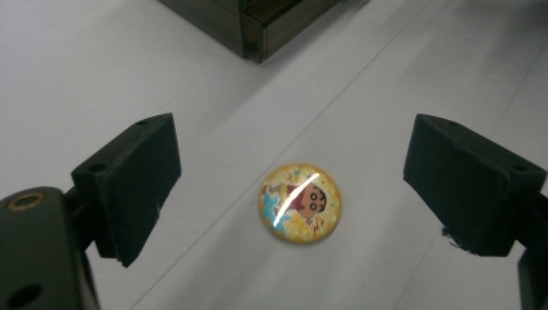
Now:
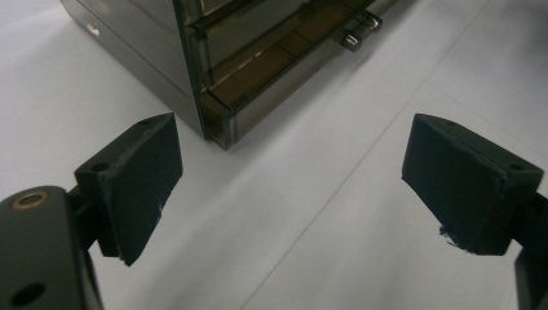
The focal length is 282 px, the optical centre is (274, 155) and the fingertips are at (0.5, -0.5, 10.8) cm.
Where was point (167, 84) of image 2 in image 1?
[219, 9]
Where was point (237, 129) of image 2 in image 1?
[267, 45]
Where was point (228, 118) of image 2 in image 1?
[261, 27]
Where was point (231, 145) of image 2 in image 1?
[263, 60]
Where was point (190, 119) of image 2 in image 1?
[234, 39]
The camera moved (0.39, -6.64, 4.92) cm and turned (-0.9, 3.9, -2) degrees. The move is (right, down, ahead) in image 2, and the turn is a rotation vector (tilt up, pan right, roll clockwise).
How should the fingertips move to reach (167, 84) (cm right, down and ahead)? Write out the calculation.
In image 1: (219, 9)
Lens distortion: small
Without the rotation = (219, 9) rotated by (0.9, -3.9, 2) degrees = (204, -1)
Shift in y = -1 − 84 = -85 px
Pixels from centre = -1 − 155 = -156 px
Depth = (focal length × move down − pixels from centre × move ahead) / shift = (282 × (-6.64) − (-156) × 4.92) / (-85) = (-1872.48 − (-767.52)) / (-85) = -1104.96 / (-85) = 13.0 cm
Right of the camera = (x − centre x) × depth / focal length = (167 − 274) × 13.0 / 282 = -4.9 cm
Down from the camera = (y − centre y) × depth / focal length = (84 − 155) × 13.0 / 282 = -3.3 cm
From the fingertips = (right, down, depth) − fingertips = (-4.9, -3.3, 13.0) − (0.5, -0.5, 10.8) = (-5.4, -2.8, 2.2) cm
Is that point where the fingertips would close? no
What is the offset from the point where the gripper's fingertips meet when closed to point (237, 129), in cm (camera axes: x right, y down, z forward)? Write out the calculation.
In image 1: (267, 45)
Lens distortion: small
Without the rotation = (267, 45) rotated by (0.9, -3.9, 2) degrees = (252, 39)
Shift in y = 39 − 129 = -90 px
Pixels from centre = 39 − 155 = -116 px
Depth = (focal length × move down − pixels from centre × move ahead) / shift = (282 × (-6.64) − (-116) × 4.92) / (-90) = (-1872.48 − (-570.72)) / (-90) = -1301.76 / (-90) = 14.5 cm
Right of the camera = (x − centre x) × depth / focal length = (237 − 274) × 14.5 / 282 = -1.9 cm
Down from the camera = (y − centre y) × depth / focal length = (129 − 155) × 14.5 / 282 = -1.3 cm
From the fingertips = (right, down, depth) − fingertips = (-1.9, -1.3, 14.5) − (0.5, -0.5, 10.8) = (-2.4, -0.8, 3.7) cm
Is that point where the fingertips would close? no
